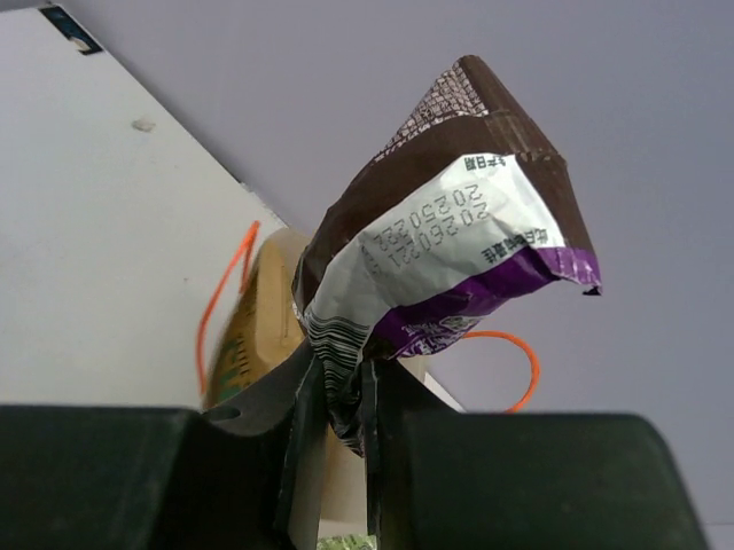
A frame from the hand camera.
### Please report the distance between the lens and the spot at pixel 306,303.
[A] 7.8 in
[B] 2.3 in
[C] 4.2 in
C

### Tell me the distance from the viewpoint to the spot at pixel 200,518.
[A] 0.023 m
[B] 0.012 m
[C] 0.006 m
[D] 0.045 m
D

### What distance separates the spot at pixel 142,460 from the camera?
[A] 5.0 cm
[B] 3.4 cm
B

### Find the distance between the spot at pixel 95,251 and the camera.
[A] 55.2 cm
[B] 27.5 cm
A

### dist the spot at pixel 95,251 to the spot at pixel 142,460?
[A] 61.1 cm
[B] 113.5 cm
A

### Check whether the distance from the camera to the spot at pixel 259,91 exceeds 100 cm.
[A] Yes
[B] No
B

